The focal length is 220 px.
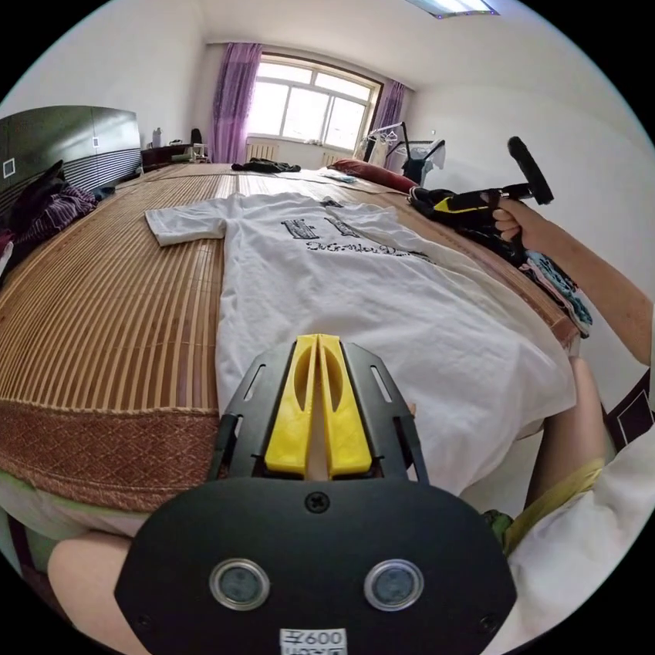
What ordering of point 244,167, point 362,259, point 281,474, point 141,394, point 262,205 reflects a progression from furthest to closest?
1. point 244,167
2. point 262,205
3. point 362,259
4. point 141,394
5. point 281,474

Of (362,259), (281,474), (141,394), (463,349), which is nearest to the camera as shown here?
(281,474)

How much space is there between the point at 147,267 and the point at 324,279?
0.248 m

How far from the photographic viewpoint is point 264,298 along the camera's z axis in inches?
9.14

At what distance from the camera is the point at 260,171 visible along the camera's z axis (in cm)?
107.0

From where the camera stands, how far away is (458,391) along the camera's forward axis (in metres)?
0.186

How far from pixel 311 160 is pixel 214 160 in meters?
1.800

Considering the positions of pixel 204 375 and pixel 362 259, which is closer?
pixel 204 375

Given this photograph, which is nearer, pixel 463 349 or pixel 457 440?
pixel 457 440

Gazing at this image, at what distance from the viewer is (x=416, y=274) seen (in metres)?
0.343

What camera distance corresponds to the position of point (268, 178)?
0.852 metres

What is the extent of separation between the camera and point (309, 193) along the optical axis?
28.54 inches

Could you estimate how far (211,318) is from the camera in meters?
0.196

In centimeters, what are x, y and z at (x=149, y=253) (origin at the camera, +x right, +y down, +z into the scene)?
(-27.3, -11.8, 25.5)

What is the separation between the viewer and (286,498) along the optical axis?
0.045 metres

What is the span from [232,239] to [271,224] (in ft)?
0.443

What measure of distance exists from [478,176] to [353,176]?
251.4 centimetres

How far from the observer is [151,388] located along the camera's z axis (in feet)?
0.418

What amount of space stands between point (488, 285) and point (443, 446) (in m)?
0.418

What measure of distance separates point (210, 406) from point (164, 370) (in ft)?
0.173

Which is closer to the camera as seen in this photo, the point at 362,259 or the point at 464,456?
the point at 464,456

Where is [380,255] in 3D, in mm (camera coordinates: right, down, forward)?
(90, -120, 348)

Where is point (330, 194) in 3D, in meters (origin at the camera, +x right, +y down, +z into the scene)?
(0.017, -0.543, 0.793)
